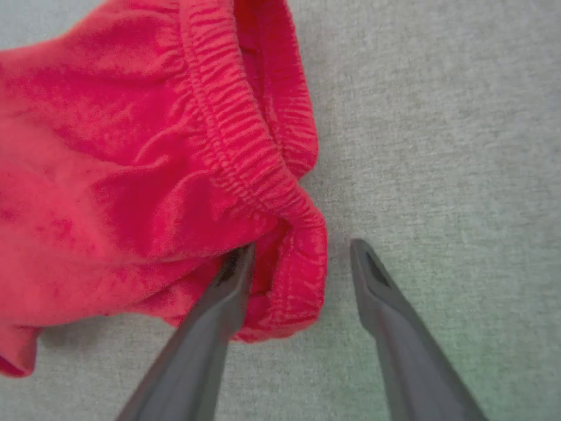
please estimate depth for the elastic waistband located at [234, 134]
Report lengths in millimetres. The range from the camera to the elastic waistband located at [234, 134] is 85 millimetres.
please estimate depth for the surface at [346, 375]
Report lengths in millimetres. The range from the camera to the surface at [346, 375] is 97 millimetres.
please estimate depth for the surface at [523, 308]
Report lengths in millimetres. The range from the camera to the surface at [523, 308] is 84 millimetres.
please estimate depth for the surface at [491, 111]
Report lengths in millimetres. The range from the camera to the surface at [491, 111] is 96 millimetres.
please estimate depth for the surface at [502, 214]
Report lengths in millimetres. The range from the camera to the surface at [502, 214] is 90 millimetres.
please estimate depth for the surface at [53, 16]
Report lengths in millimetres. The range from the camera to the surface at [53, 16] is 191 millimetres.
